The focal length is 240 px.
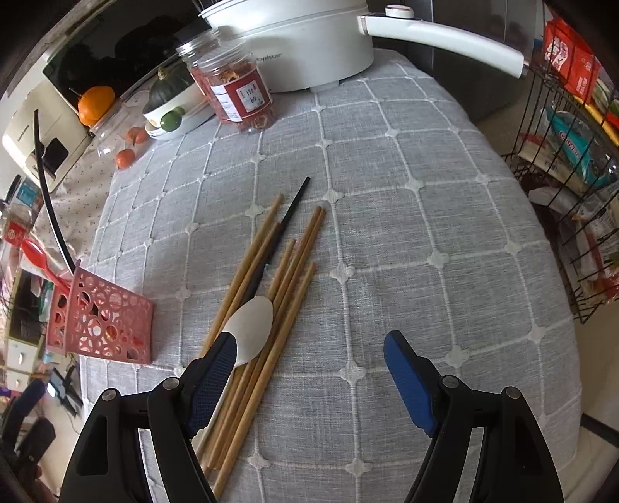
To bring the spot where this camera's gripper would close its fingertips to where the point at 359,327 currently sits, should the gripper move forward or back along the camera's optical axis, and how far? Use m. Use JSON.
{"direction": "forward", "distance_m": 0.025}

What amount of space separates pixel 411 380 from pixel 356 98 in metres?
0.30

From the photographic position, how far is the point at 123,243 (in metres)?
0.25

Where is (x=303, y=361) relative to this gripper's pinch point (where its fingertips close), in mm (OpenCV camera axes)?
(-7, 24, 26)

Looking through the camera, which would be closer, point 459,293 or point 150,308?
point 459,293

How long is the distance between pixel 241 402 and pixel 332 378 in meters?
0.07

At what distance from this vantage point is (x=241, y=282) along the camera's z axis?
0.18 meters

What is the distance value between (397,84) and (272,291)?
0.31 meters

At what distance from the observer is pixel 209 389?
0.08 metres

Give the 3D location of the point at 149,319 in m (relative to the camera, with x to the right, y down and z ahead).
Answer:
(-0.161, 0.047, 0.195)

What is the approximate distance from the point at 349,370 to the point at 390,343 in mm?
51

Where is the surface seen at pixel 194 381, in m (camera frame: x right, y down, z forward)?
(-0.044, 0.041, 0.075)

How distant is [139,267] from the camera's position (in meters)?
0.23

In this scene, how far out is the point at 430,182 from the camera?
0.579 feet

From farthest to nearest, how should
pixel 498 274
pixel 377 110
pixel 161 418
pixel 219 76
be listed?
1. pixel 377 110
2. pixel 219 76
3. pixel 498 274
4. pixel 161 418

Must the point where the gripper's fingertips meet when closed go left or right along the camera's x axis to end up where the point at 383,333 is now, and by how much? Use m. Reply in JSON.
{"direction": "right", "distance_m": 0.046}

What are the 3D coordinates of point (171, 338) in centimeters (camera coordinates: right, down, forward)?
(-12.8, 6.0, 18.6)

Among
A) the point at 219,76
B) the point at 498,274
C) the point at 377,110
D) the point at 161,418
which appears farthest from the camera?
the point at 377,110

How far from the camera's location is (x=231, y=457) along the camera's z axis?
0.435ft

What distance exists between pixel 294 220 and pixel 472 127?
0.757ft

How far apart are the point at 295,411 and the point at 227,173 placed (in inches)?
9.43

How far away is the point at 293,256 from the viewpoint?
181mm

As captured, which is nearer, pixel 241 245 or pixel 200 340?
pixel 200 340

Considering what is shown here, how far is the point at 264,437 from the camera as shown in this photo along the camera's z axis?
140mm

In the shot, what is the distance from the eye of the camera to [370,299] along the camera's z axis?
0.16 meters

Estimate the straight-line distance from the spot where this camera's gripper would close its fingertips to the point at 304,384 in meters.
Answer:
0.04

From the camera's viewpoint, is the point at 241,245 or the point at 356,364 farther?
the point at 241,245
